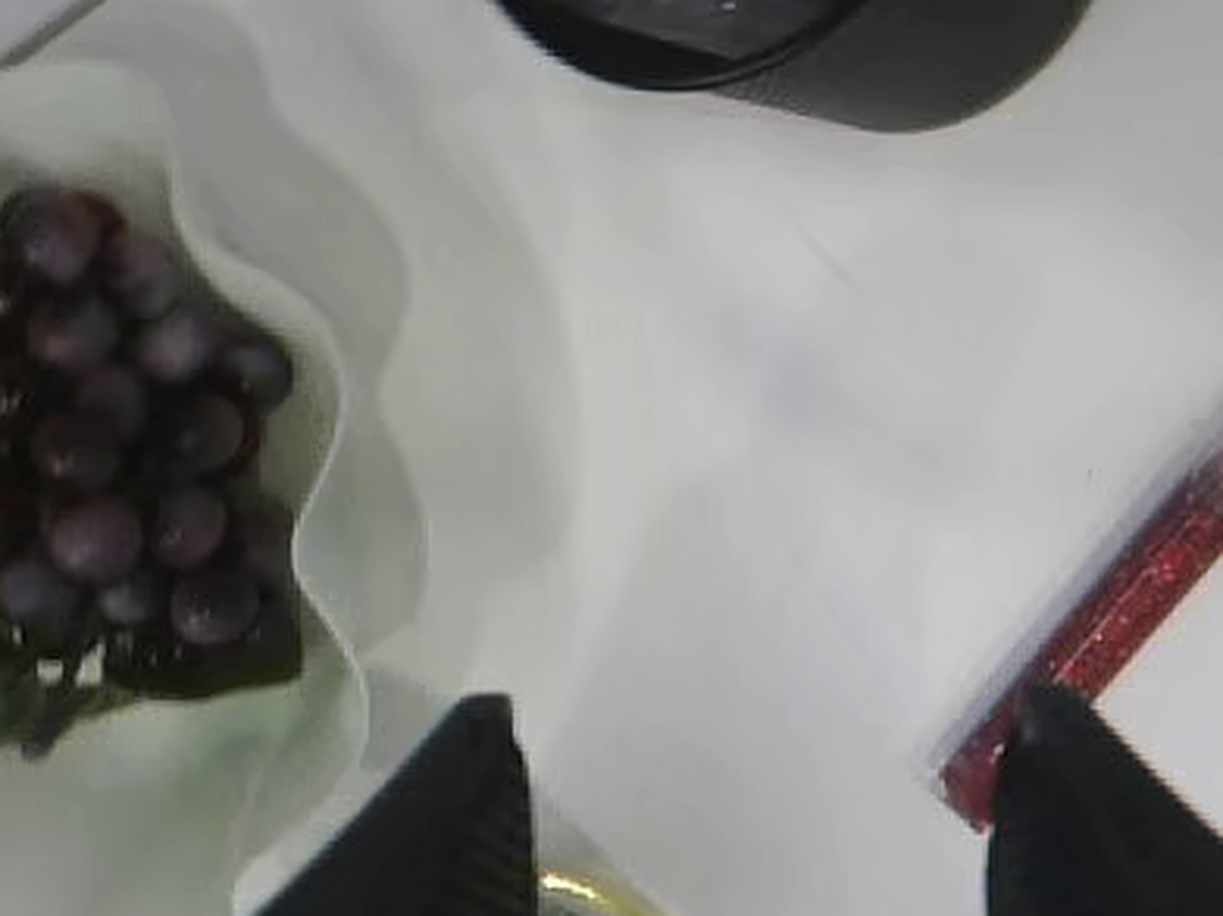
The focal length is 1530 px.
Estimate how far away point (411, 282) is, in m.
0.36
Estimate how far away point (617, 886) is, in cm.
35.6
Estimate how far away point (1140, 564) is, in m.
0.29
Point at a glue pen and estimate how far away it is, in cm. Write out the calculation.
Position in the image: (1180, 545)
Edge pixels: (1143, 528), (1200, 578)
Apparent span = √((1200 − 1143)² + (578 − 528)²) = 76 px
Actual span ≈ 1.4 cm
Distance from the camera = focal length × actual span ÷ apparent span = 1530 × 1.4 ÷ 76 = 28.2 cm
